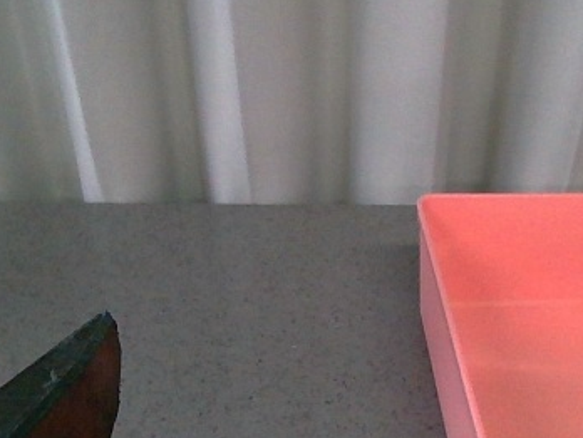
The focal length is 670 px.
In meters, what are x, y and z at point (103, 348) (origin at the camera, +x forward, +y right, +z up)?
(0.097, -0.027, -0.018)

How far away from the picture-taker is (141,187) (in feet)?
2.481

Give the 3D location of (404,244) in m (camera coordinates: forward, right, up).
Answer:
(0.660, 0.112, -0.025)

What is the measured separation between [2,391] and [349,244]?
1.926 ft

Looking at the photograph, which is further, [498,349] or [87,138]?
[87,138]

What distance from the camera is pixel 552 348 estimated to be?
51.8cm

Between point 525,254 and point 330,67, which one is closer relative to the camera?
point 525,254

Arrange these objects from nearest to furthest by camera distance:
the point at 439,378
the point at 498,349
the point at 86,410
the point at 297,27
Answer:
the point at 86,410 → the point at 439,378 → the point at 498,349 → the point at 297,27

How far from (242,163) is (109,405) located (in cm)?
60.9

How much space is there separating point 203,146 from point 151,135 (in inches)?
2.34

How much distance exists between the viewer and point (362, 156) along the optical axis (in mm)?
717

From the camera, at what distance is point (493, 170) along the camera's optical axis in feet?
2.411

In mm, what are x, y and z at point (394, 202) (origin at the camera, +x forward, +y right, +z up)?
(736, 115, 19)

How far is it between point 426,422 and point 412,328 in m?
0.099

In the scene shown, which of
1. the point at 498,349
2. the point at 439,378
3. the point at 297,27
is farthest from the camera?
the point at 297,27

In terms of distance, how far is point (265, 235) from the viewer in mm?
681

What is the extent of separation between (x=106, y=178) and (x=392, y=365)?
0.380m

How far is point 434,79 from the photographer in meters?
0.636

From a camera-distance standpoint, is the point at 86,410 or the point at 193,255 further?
the point at 193,255

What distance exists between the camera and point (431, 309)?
486mm

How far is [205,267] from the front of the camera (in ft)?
2.086

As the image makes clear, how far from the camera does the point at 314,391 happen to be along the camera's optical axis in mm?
498

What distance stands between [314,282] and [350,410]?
6.02 inches
